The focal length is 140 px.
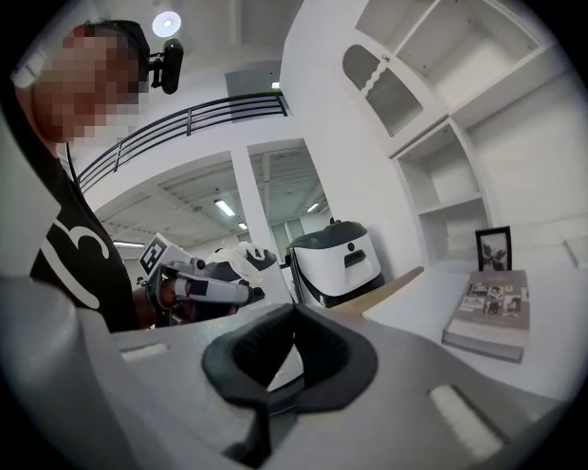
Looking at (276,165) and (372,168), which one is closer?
(372,168)

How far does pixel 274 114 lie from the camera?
1975 millimetres

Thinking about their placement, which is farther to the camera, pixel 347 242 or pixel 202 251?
pixel 202 251

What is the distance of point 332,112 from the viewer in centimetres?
109.4

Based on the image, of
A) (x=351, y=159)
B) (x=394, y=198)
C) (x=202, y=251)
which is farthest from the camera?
(x=202, y=251)

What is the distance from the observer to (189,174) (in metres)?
2.021

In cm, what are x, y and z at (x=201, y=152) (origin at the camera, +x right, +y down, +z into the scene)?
(-119.7, -106.8, 150.5)

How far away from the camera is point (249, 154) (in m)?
1.823

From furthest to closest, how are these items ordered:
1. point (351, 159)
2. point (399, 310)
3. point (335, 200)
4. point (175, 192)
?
point (175, 192) > point (335, 200) > point (351, 159) > point (399, 310)

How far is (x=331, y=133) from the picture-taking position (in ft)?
4.024

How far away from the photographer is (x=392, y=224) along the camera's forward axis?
2.912ft

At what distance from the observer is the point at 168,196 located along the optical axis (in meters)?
2.156

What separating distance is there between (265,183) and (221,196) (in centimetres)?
101.5

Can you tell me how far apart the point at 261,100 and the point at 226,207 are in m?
2.319

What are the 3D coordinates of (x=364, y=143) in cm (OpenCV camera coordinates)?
(52.8, -68.4, 89.4)

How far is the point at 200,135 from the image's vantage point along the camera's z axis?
152.1 cm

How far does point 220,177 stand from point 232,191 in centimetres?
49.5

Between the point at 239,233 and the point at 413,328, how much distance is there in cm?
451.5

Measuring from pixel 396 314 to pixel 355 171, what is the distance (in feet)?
3.657

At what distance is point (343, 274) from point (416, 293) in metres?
0.450

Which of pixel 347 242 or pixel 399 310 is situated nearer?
pixel 399 310

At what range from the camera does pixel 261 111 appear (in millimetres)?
1948

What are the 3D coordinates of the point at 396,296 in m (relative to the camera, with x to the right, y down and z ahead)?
(0.367, 0.221, 0.425)
